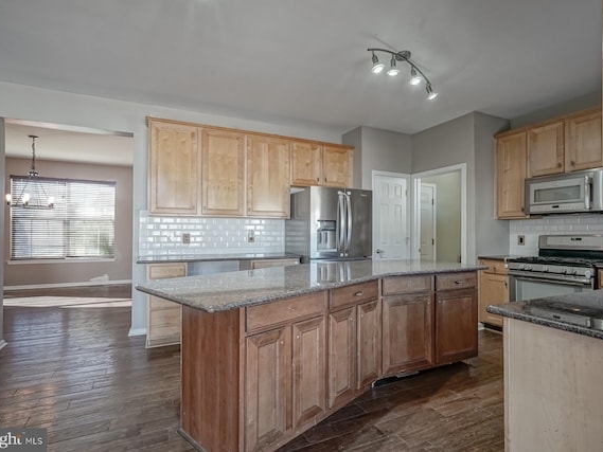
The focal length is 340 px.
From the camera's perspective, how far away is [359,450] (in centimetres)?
182

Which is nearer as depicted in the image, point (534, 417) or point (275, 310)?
point (534, 417)

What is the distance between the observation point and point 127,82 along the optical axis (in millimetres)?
3451

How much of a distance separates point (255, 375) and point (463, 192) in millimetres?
3628

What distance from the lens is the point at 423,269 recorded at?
8.82 ft

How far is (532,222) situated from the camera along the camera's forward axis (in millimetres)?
4161

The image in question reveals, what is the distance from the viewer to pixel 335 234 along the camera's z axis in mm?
4351

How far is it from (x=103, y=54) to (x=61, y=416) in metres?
2.73

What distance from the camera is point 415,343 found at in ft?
8.75

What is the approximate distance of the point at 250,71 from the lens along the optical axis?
3.21 metres

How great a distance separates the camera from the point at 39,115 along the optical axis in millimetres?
3644

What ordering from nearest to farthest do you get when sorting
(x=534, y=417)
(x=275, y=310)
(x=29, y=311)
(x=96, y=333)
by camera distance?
(x=534, y=417) → (x=275, y=310) → (x=96, y=333) → (x=29, y=311)

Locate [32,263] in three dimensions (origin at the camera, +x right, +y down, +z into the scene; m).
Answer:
(-5.42, 0.75, 7.12)

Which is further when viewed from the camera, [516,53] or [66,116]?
[66,116]

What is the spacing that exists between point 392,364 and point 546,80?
311 centimetres

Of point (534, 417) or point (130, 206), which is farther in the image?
point (130, 206)

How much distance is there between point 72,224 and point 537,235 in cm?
843

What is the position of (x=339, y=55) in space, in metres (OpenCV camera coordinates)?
(0.32, -1.43, 2.88)

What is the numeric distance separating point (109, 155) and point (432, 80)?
19.4ft

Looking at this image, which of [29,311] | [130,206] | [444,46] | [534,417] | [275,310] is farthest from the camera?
[130,206]

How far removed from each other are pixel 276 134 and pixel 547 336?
3939mm

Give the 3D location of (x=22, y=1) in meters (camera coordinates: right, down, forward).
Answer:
(-1.79, -1.44, 2.27)

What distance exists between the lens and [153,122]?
384 cm
